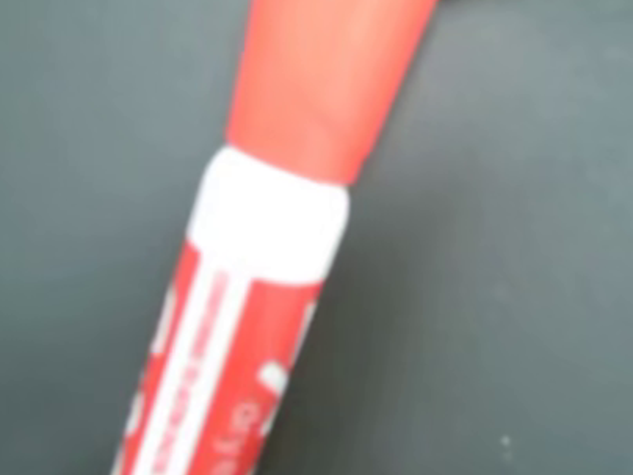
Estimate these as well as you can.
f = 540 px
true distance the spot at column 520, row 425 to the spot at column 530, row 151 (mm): 42
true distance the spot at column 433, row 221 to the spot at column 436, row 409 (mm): 30
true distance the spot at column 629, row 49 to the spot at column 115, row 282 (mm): 82
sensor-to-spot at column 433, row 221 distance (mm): 78
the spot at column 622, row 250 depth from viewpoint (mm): 73
